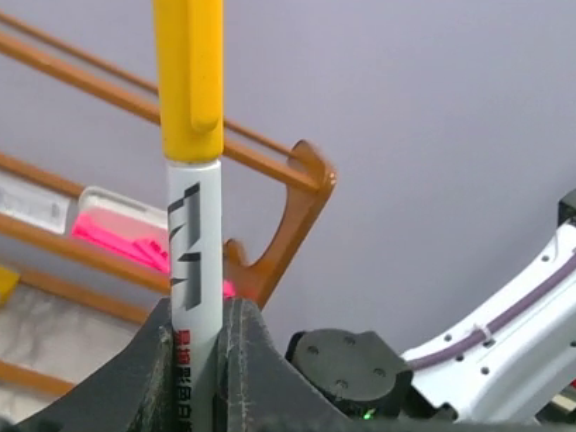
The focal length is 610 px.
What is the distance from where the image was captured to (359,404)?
1.041 ft

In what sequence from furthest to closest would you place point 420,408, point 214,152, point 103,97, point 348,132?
1. point 348,132
2. point 103,97
3. point 420,408
4. point 214,152

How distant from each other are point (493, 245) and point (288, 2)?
0.391 meters

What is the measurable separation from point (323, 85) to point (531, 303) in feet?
1.173

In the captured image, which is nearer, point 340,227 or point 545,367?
point 545,367

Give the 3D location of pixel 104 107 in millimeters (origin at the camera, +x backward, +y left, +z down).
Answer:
(-676, 207, -122)

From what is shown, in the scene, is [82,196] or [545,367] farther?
[82,196]

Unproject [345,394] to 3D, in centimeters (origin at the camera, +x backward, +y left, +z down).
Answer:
(-31.6, -2.9, 9.3)

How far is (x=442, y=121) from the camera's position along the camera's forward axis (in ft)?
2.379

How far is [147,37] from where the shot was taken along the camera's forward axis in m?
0.655

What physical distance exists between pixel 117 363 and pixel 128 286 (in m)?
0.658

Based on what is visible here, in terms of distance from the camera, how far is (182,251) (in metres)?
0.112

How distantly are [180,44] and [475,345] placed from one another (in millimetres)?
375

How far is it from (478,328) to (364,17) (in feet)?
1.261

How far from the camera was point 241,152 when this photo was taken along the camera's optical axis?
48.3 centimetres

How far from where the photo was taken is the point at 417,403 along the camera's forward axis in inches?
16.15

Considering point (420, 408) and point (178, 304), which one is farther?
point (420, 408)

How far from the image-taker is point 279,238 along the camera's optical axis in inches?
20.97

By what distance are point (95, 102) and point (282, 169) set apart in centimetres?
28.9

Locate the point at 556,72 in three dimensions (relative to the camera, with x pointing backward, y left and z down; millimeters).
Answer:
(-719, -301, -161)

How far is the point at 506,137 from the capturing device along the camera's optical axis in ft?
2.427

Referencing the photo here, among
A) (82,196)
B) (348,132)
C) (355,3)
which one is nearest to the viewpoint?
(82,196)

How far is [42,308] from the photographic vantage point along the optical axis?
64.9 centimetres
